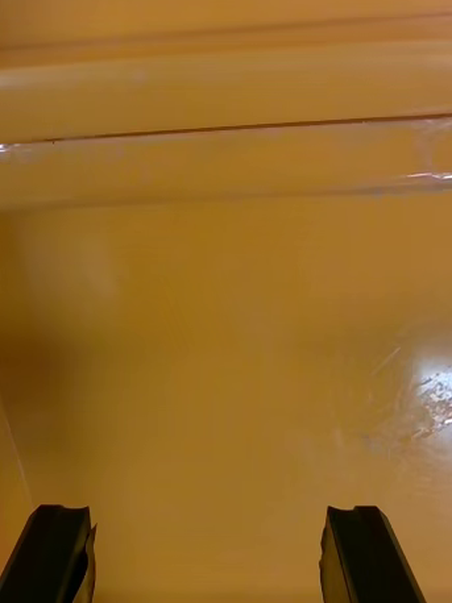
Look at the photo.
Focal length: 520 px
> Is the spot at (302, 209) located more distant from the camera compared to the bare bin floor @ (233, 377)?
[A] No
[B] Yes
[A] No
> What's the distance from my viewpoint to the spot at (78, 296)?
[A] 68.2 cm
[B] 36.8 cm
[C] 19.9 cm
[C] 19.9 cm
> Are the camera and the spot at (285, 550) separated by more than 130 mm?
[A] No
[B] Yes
[B] Yes
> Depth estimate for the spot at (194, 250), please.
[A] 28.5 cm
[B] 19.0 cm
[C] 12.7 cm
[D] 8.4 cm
[B] 19.0 cm
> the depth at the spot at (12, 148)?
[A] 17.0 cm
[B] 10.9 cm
[B] 10.9 cm
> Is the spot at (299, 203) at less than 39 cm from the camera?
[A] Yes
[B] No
[A] Yes
